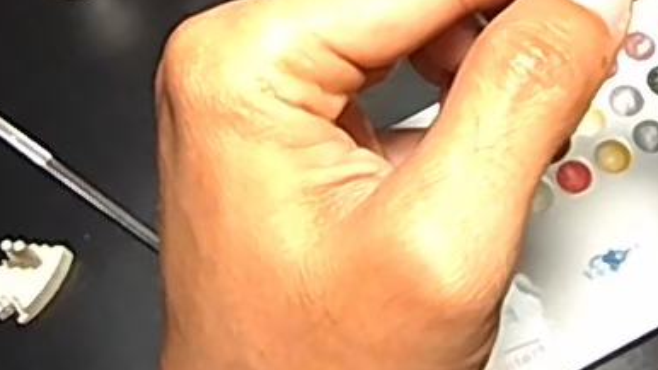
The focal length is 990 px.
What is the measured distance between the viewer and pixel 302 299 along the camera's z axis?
0.16m

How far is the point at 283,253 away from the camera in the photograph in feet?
0.54

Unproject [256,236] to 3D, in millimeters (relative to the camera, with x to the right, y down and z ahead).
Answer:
(-12, 9, 165)

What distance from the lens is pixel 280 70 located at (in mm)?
171

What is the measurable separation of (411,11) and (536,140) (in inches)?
1.40

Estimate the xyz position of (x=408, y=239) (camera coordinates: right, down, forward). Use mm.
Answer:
(12, 8, 152)

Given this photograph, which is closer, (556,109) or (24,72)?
(556,109)

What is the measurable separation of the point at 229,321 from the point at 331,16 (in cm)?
5.6

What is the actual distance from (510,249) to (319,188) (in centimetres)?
3.4

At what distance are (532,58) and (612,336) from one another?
6.15 inches

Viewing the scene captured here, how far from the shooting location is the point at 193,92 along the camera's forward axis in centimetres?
17.1

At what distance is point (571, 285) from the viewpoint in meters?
0.29

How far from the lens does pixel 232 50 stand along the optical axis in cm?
17.1

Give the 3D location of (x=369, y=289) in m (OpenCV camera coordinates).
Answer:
(0.006, 0.016, 0.156)

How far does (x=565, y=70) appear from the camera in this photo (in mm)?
158

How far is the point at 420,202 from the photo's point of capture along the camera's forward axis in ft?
0.50

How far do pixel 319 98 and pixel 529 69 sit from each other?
0.04m

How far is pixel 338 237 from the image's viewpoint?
16.0 cm

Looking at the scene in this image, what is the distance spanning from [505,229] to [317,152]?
36 millimetres

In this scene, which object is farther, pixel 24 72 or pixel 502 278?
pixel 24 72
